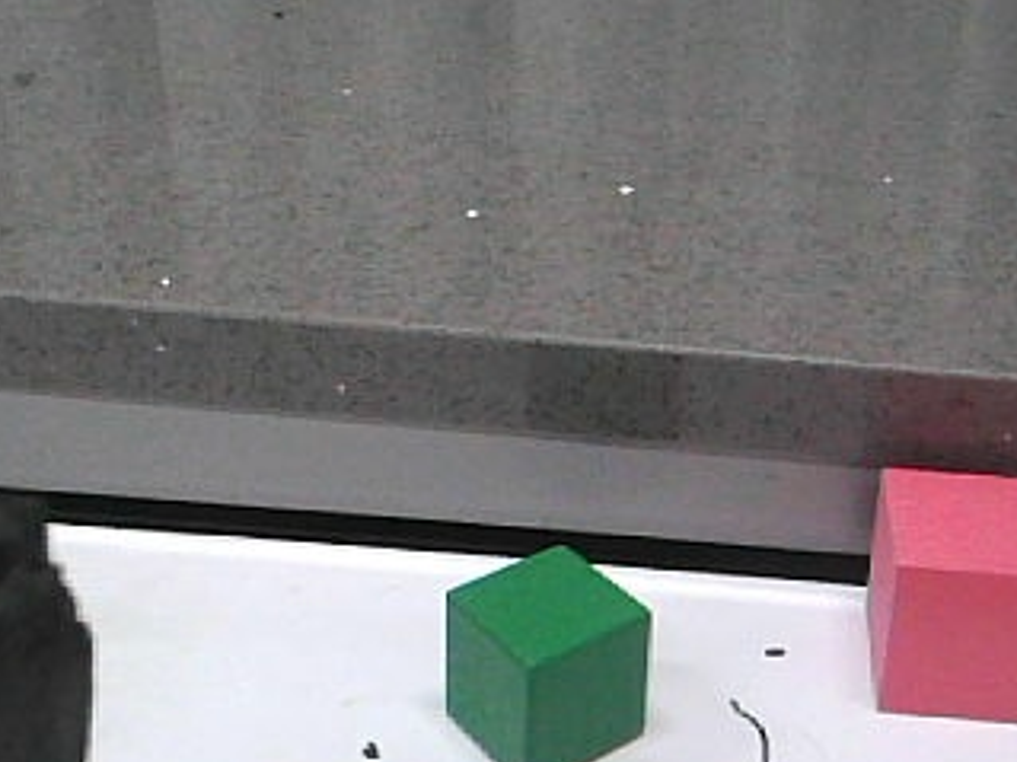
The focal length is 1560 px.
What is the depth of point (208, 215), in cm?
64.3
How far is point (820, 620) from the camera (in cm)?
57.2
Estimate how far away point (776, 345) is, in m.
0.562
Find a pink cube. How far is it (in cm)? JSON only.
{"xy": [973, 559], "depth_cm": 50.7}
